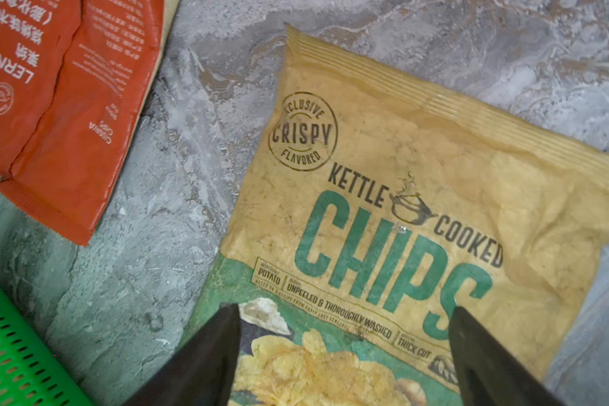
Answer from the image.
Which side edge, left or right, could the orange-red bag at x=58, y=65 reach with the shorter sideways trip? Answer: left
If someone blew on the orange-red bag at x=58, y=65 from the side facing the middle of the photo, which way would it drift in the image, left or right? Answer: left
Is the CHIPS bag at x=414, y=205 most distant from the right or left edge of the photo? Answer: left
